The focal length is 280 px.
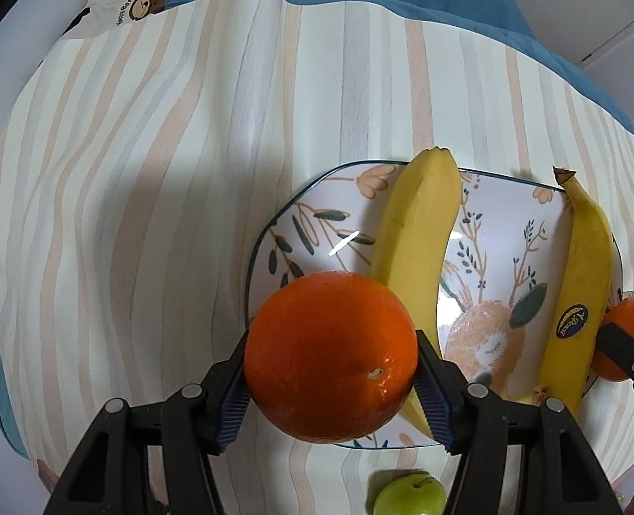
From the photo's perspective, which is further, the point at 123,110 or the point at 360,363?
the point at 123,110

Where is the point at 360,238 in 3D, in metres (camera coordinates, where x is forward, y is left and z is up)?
(0.136, -0.021, 0.009)

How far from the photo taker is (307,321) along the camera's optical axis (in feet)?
0.272

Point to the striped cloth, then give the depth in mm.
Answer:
(169,224), 125 mm

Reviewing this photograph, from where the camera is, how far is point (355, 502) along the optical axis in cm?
13.2

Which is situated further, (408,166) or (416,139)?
(416,139)

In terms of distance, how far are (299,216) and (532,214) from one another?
5.72 inches

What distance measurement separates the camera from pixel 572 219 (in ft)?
0.425

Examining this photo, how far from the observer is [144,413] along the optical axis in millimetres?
64

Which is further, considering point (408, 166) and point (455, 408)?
point (408, 166)

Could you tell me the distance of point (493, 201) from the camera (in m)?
0.140

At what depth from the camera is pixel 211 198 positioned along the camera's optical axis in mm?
130

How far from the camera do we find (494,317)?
145 mm

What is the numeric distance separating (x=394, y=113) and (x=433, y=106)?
27 mm

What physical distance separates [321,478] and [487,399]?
12.0 cm

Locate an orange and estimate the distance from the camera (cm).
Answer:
[330, 355], 7.7 cm

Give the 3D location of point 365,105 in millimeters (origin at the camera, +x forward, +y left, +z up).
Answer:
(139, -26, 85)

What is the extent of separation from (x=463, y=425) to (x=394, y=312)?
4.3 cm

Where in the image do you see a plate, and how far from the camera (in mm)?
[496,211], 141 mm

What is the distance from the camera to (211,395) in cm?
7.2
